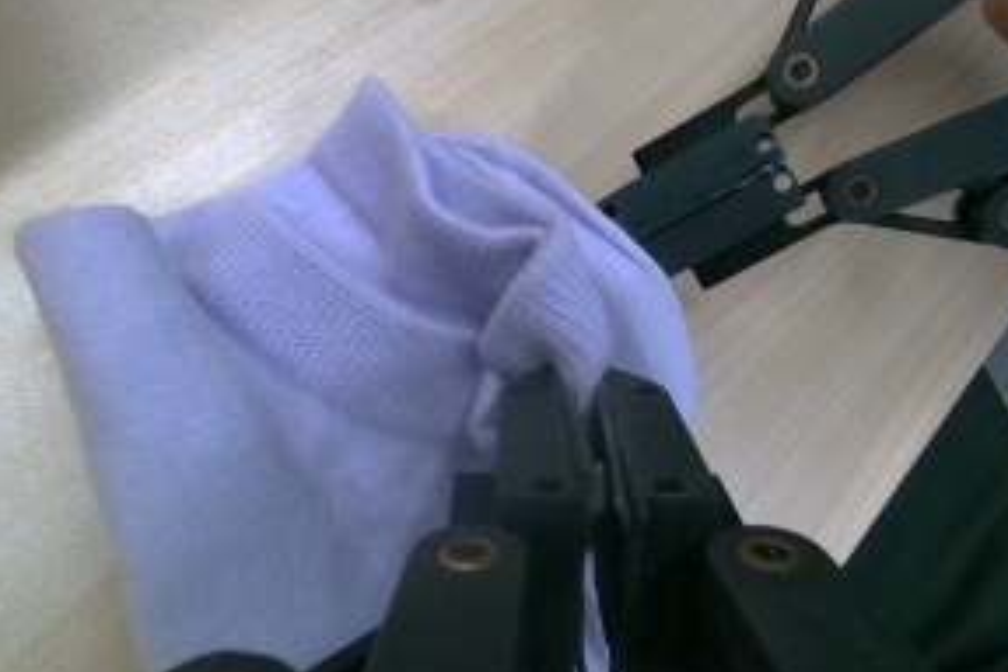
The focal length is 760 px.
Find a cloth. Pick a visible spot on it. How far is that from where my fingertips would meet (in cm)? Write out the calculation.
Where the fingertips would meet: pixel (569, 435), depth ≈ 11.4 cm
Cloth: pixel (295, 323), depth ≈ 10.3 cm
Forward = object depth − fingertip depth = 10.3 − 11.4 = -1.1 cm
Right of the fingertips ≈ -3.8 cm
Down from the fingertips ≈ -1.6 cm
Distance = √(forward² + right² + down²) = √((-1.1)² + (-3.8)² + (-1.6)²) = 4.3 cm
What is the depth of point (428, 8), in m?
0.143
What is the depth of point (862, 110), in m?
0.188
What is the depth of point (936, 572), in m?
0.262
